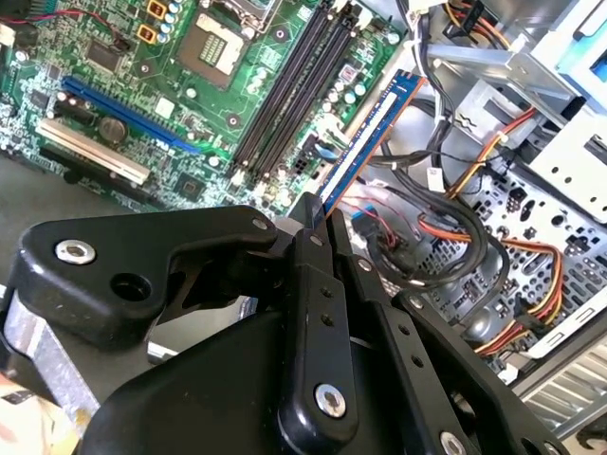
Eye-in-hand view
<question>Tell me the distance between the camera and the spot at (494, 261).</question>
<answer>0.305 meters.</answer>
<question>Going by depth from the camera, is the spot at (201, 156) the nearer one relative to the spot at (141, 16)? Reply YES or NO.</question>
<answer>NO.</answer>
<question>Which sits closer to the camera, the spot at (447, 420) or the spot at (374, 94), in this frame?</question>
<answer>The spot at (447, 420).</answer>
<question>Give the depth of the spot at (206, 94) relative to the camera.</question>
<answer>0.296 meters.</answer>
